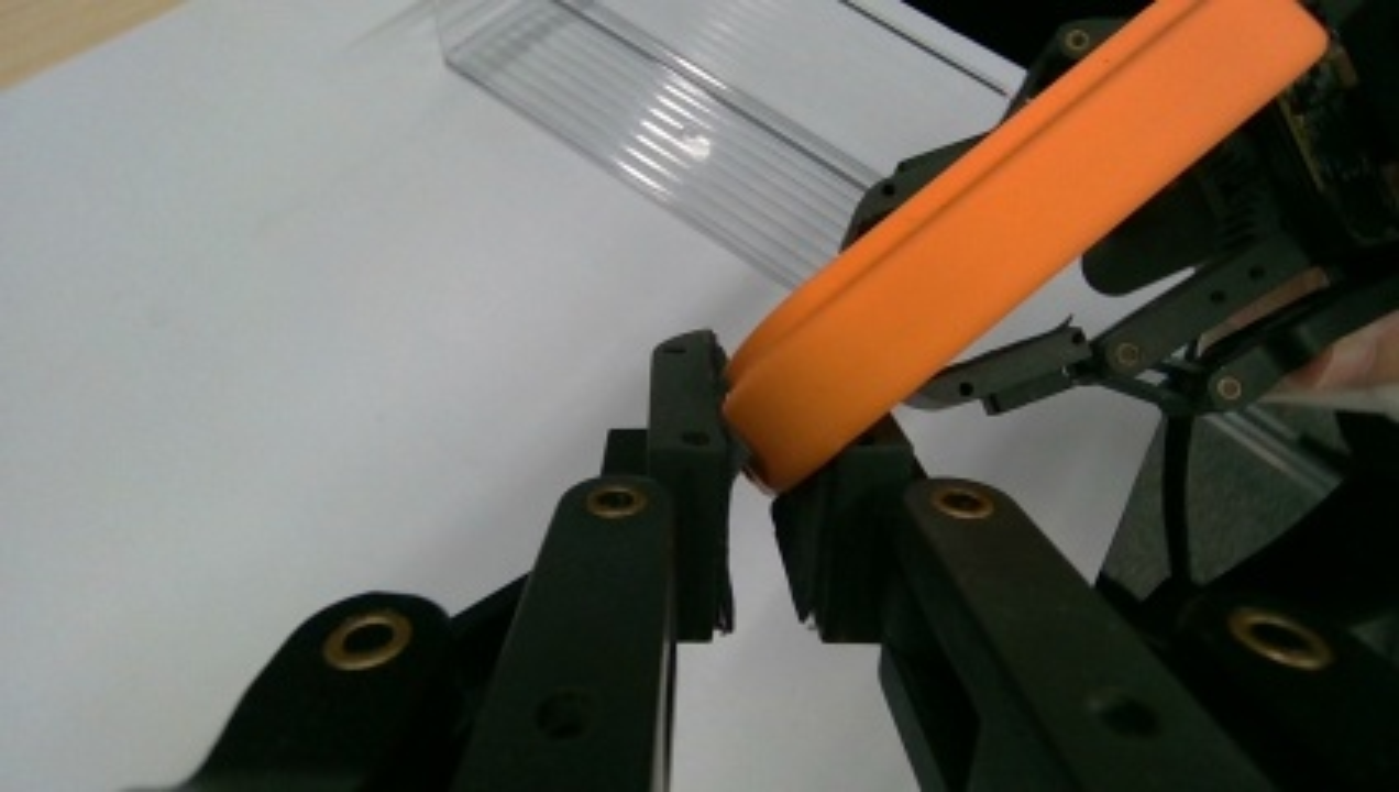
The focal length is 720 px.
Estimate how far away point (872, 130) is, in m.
0.390
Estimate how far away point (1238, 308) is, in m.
0.160
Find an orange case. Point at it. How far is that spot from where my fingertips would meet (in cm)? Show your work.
Where the fingertips would meet: at (763, 409), depth ≈ 11.2 cm
Orange case: at (1202, 57), depth ≈ 8.1 cm
Forward = object depth - fingertip depth = 8.1 - 11.2 = -3.1 cm
Right of the fingertips ≈ 4.7 cm
Down from the fingertips ≈ -4.0 cm
Total distance = √(forward² + right² + down²) = √((-3.1)² + 4.7² + (-4.0)²) = 6.9 cm
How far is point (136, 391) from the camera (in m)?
0.264
